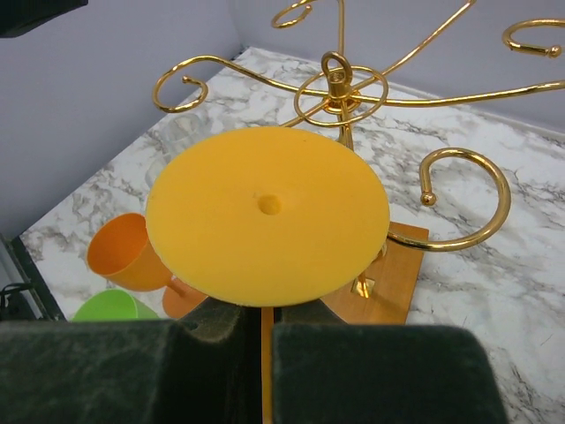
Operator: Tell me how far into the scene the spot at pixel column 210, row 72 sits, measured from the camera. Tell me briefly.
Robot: Somewhere near 916 millimetres.
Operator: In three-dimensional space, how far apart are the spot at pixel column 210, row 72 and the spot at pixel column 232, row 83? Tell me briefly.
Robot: Somewhere around 124 millimetres.
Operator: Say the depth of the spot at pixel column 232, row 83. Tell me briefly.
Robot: 834 millimetres or so.
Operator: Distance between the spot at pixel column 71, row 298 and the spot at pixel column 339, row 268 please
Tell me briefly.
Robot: roughly 642 millimetres
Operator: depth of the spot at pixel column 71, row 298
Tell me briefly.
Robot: Looks like 589 millimetres.
